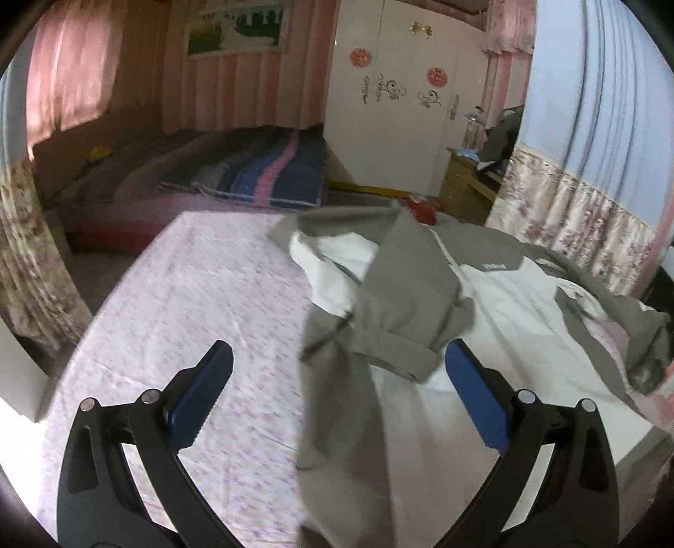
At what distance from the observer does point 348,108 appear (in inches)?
84.25

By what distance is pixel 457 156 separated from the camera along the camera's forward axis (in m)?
1.727

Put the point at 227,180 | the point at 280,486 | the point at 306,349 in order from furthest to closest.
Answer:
1. the point at 227,180
2. the point at 306,349
3. the point at 280,486

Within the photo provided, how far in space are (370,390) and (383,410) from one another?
0.025 metres

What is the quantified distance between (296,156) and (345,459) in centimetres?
175.6

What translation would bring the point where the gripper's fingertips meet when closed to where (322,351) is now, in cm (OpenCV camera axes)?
(-1.4, 4.4, 11.5)

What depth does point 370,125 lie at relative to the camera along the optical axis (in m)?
2.249

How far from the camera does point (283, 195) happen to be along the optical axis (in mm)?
1203

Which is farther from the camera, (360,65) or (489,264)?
(360,65)

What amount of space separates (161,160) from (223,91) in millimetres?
1627

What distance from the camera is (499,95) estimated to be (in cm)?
182.7

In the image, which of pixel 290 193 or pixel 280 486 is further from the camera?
pixel 290 193

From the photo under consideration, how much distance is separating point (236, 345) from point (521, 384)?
0.324 meters

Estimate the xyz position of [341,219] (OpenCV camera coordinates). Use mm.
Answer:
(5, -76, 381)

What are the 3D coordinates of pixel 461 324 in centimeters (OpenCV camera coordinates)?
(13.7, 6.0, 26.0)

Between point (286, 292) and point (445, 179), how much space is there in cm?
212.4

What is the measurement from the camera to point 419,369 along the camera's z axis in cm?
21.7

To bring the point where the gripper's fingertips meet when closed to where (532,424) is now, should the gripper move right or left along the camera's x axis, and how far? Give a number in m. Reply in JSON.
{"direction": "right", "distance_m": 0.055}

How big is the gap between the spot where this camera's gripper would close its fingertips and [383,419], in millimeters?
125

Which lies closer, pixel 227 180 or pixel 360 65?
pixel 227 180

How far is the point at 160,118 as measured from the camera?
7.813 feet

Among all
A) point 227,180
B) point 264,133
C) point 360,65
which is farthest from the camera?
point 264,133

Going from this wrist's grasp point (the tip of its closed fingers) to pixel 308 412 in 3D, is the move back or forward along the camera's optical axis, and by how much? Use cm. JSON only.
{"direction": "forward", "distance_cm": 5.5}

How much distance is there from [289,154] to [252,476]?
182.0 cm

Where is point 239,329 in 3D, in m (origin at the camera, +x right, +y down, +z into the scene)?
(-0.110, 0.066, 0.275)

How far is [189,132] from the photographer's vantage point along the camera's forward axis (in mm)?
2424

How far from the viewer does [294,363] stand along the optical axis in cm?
25.2
